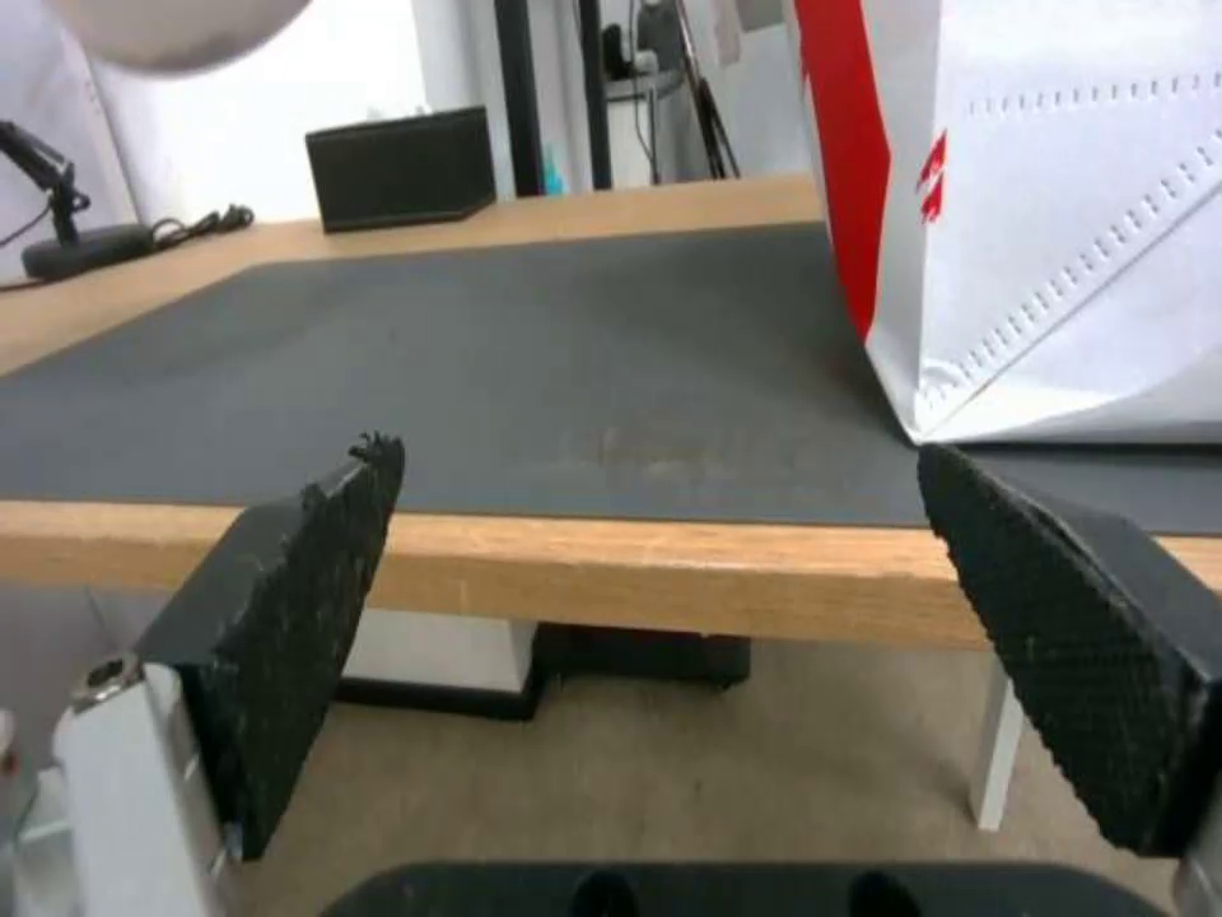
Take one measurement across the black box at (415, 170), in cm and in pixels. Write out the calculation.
Real size: about 22.5 cm
Endpoints: (315, 185), (490, 160)
Size in pixels = sqrt((490 - 315)^2 + (185 - 160)^2) = 177 px
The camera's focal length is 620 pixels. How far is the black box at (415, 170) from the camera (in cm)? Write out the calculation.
Depth = focal length * real size / size in pixels = 620 * 22.5 / 177 = 78.8 cm
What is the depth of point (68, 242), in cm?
82.8
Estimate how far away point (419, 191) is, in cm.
78.0
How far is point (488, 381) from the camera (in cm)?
37.6
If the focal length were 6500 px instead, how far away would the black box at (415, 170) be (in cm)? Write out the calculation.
Depth = focal length * real size / size in pixels = 6500 * 22.5 / 177 = 826.3 cm
